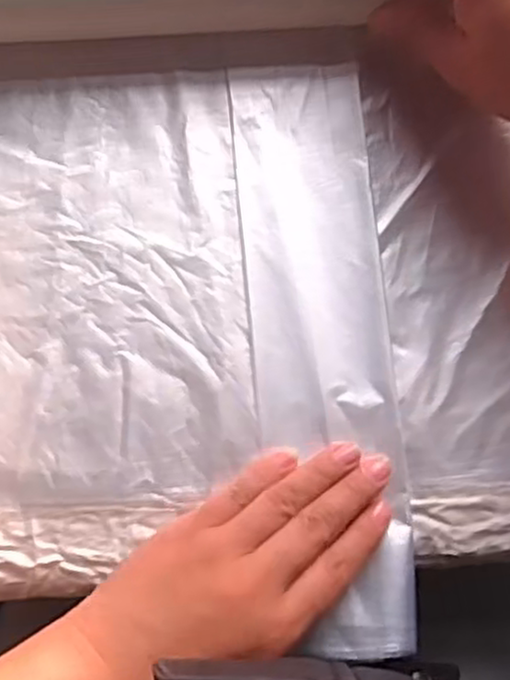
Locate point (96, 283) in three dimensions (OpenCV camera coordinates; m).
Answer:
(-0.072, -0.025, 0.330)

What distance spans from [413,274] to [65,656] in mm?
219

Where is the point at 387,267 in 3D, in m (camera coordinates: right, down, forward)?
(0.061, -0.033, 0.342)

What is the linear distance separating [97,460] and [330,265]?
5.37 inches

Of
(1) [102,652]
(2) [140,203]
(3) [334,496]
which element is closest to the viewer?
(1) [102,652]

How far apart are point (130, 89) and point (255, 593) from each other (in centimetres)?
23.4

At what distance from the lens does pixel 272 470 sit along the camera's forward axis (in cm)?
31.1

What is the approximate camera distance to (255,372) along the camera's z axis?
0.328 metres

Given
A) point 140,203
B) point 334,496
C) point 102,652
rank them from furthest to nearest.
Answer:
point 140,203 → point 334,496 → point 102,652

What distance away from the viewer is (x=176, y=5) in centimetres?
34.1

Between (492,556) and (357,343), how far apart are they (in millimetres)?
112

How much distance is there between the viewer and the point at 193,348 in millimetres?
328

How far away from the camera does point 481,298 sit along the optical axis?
1.132 ft

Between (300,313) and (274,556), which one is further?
(300,313)

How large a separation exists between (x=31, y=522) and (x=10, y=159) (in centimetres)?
16.5

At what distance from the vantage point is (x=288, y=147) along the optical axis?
35.1 cm

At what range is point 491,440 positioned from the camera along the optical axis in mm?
332

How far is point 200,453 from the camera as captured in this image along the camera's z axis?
0.320 metres

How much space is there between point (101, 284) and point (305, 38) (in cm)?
15.2

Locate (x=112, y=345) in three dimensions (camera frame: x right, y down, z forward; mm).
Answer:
(-64, 2, 326)

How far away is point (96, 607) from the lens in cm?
28.8

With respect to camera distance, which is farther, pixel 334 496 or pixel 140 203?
pixel 140 203
